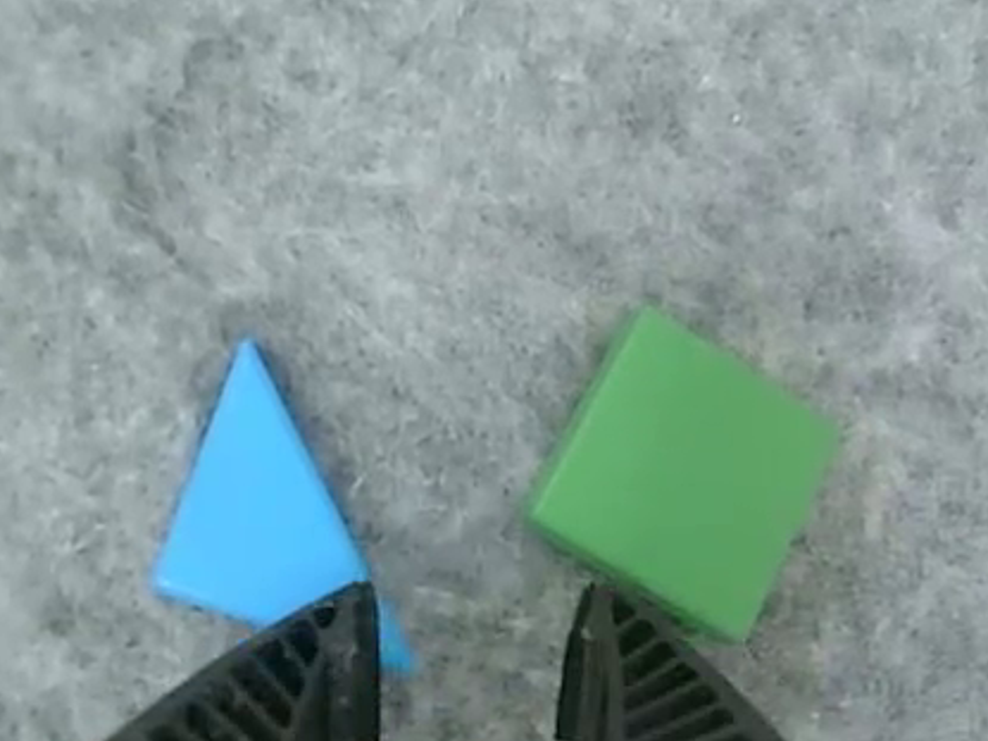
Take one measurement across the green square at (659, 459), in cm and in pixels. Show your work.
Real size ≈ 3.6 cm
Opposite edges: (577, 412), (792, 535)
Size in pixels = √((792 − 577)² + (535 − 412)²) = 248 px
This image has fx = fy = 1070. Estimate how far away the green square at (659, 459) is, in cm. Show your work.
Distance from the camera = focal length × real size ÷ size in pixels = 1070 × 3.6 ÷ 248 = 15.5 cm
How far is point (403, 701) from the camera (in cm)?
14.6
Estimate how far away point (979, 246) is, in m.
0.18
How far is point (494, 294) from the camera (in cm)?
15.7
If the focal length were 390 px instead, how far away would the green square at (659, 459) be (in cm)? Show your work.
Distance from the camera = focal length × real size ÷ size in pixels = 390 × 3.6 ÷ 248 = 5.7 cm
